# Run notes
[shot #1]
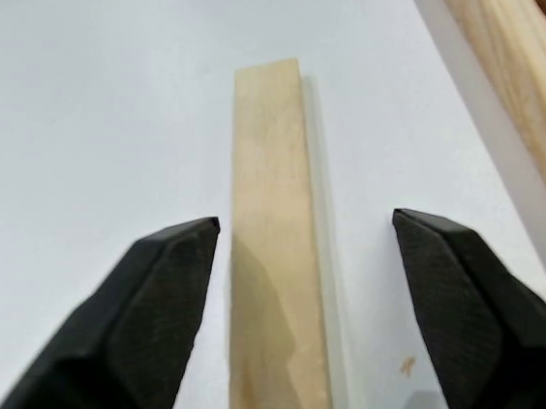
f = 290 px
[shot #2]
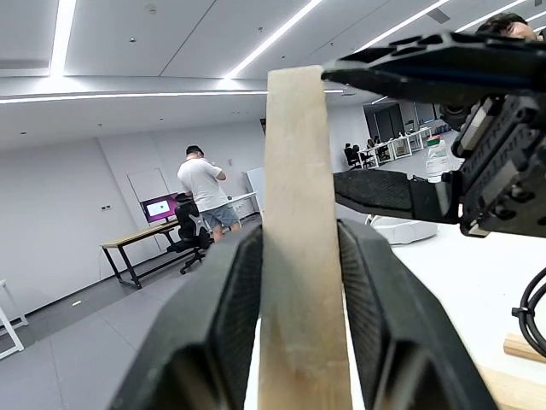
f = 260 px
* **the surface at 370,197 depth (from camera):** 0.154 m
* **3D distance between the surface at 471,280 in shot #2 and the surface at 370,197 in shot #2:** 0.401 m
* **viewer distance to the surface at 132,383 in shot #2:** 0.045 m
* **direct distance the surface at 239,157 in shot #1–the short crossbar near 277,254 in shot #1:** 0.044 m
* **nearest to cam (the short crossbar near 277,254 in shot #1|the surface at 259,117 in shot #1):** The short crossbar near 277,254 in shot #1
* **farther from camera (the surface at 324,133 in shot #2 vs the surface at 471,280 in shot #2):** The surface at 471,280 in shot #2
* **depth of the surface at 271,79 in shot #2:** 0.116 m
